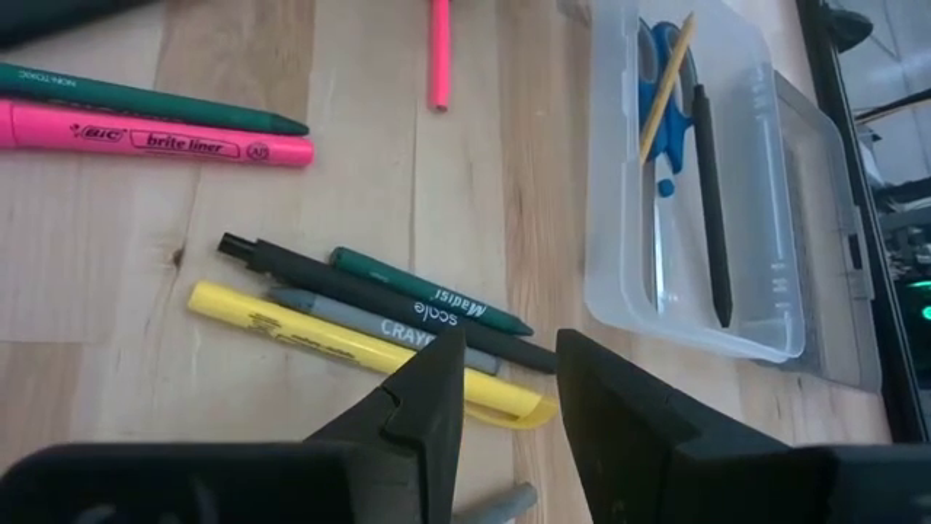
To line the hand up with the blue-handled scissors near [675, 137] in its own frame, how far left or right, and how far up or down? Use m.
right 0.109 m, up 0.029 m
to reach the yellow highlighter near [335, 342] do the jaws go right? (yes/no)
no
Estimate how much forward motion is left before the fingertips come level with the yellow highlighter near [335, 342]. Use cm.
3.6 cm
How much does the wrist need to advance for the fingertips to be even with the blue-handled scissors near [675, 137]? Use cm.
18.6 cm
